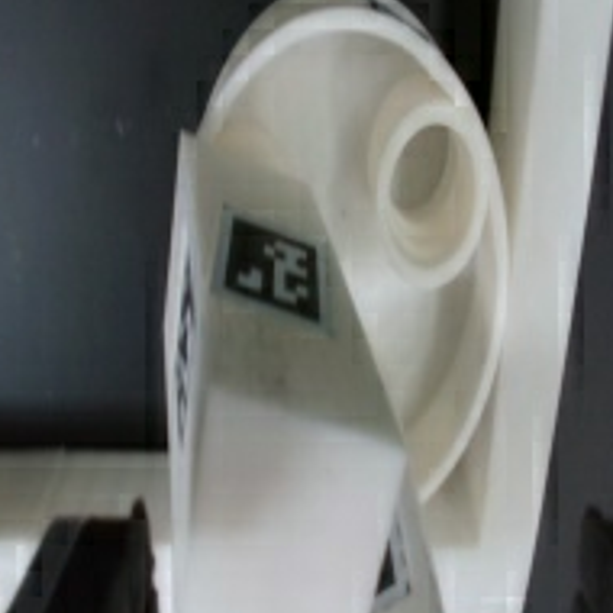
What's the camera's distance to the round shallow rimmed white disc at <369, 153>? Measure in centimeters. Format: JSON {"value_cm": 16.0}
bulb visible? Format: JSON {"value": false}
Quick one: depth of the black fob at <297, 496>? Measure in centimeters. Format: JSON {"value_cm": null}
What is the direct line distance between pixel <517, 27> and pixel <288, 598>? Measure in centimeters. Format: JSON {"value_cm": 11.2}
